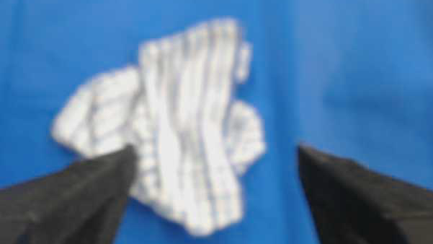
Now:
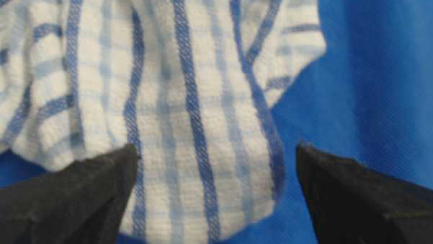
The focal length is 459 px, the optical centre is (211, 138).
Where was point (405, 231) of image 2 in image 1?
on the gripper
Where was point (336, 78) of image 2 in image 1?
[271, 180]
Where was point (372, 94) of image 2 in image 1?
[288, 188]
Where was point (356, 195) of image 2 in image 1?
on the gripper
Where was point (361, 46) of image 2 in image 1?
[283, 165]
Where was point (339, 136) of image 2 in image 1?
[273, 207]
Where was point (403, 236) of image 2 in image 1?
on the gripper
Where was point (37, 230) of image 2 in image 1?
on the gripper
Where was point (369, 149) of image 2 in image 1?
[287, 213]
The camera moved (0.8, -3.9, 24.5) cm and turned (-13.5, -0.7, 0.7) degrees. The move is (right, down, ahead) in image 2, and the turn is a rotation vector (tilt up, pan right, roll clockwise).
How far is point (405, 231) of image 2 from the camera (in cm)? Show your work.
Match in image 1: it moves with the camera, so can't triangulate
Depth by eye ≈ 8.8 cm
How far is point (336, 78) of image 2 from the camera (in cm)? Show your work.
Match in image 1: (271, 180)
Lens distortion: small
Without the rotation = (271, 180) rotated by (13.5, 0.7, -0.7) degrees = (277, 70)
Disparity in x = 277 - 336 = -59 px
Pixels from centre = 277 - 211 = 66 px
Depth = (focal length * move right - pixels from centre * move ahead) / disparity = (459 * 0.8 - 66 * 24.5) / (-59) = (367.2 - 1617) / (-59) = -1249.8 / (-59) = 21.2 cm
